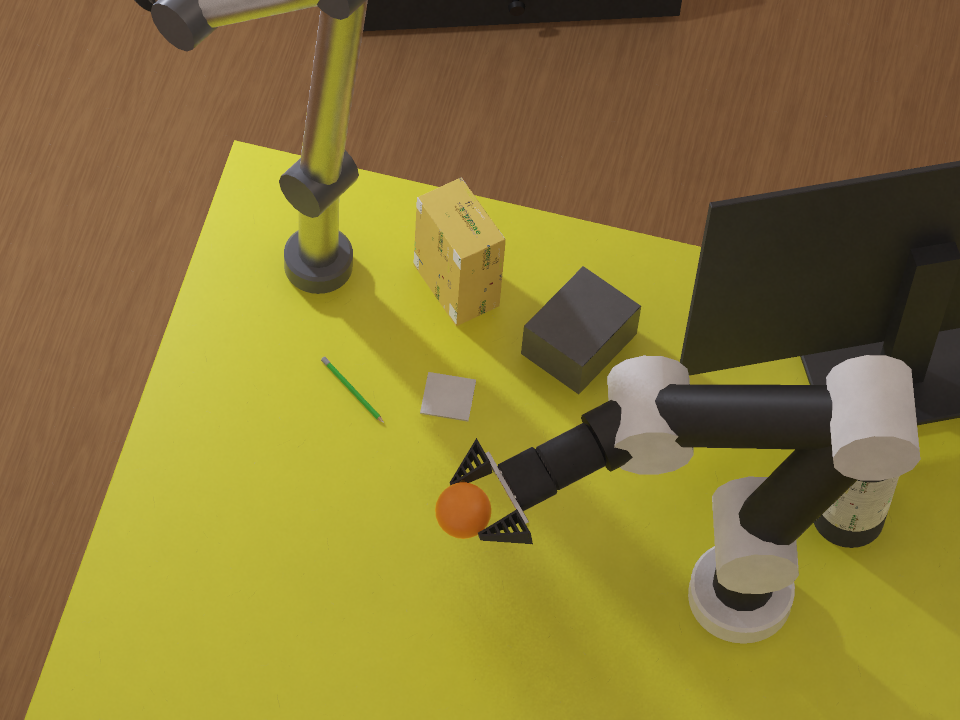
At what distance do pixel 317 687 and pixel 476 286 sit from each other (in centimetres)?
55.2

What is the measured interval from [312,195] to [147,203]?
3.652 feet

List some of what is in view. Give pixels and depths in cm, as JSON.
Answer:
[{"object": "pencil", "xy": [352, 389], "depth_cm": 385.1}, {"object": "tile", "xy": [448, 396], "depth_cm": 385.7}]

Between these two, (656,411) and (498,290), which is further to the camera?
(498,290)

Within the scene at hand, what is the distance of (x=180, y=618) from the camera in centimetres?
367.8

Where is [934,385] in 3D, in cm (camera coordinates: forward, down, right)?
(389.1, 3.2, 56.3)

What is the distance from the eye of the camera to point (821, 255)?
363.8 cm

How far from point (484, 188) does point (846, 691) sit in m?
1.43

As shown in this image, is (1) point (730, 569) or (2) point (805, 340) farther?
(2) point (805, 340)

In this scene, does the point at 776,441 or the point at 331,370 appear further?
the point at 331,370

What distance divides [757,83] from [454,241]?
1.32m

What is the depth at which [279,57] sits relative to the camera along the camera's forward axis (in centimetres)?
498.8

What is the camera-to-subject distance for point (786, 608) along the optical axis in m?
3.68

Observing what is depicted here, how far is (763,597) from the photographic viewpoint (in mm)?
3662

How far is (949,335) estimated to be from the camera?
3.93 meters

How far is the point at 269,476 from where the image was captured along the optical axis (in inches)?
149.11

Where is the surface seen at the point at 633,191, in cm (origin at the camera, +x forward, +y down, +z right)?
(487.9, -26.2, 23.8)

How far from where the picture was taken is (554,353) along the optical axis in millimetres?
3840
